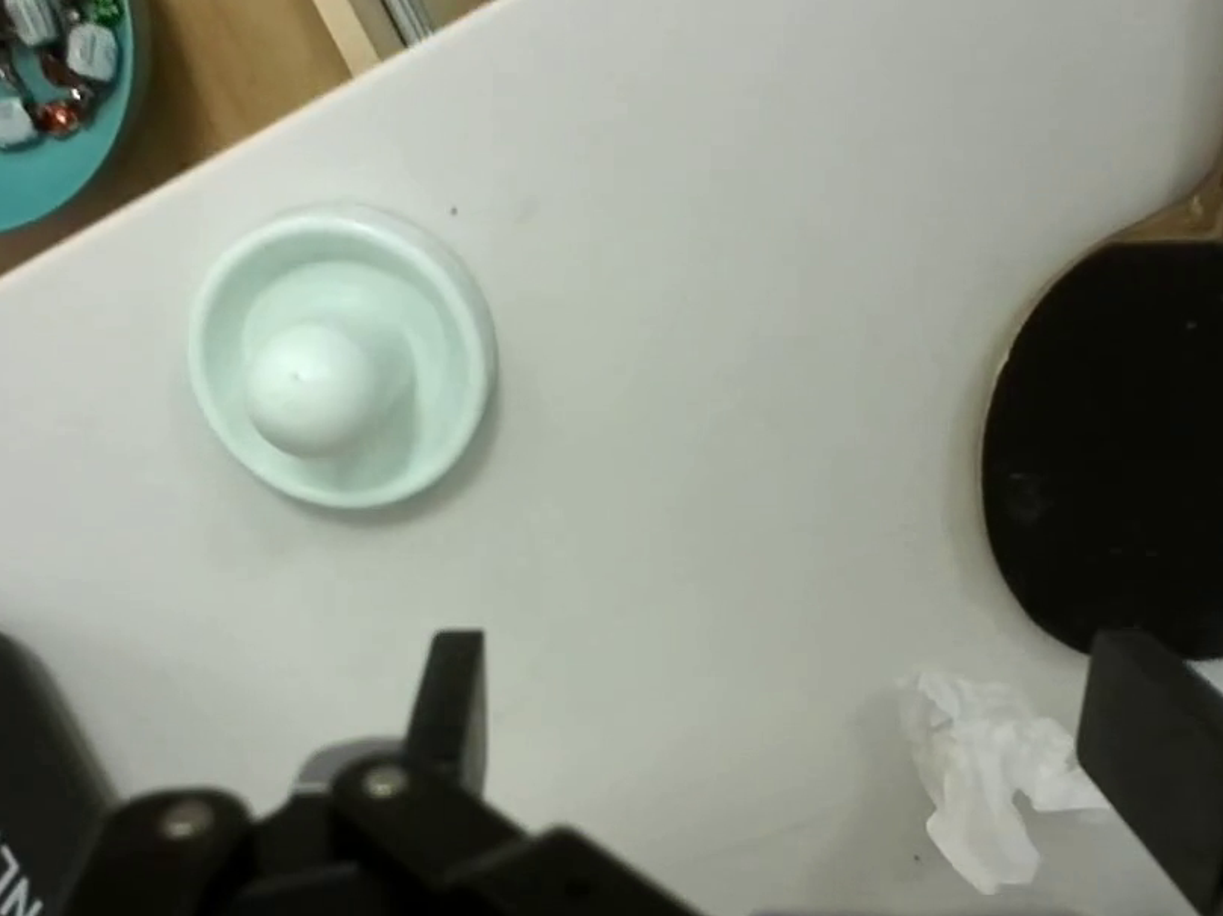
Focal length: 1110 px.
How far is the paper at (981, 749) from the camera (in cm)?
38.6
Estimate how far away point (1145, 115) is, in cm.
33.6
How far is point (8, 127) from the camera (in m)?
0.488
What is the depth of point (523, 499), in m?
0.400
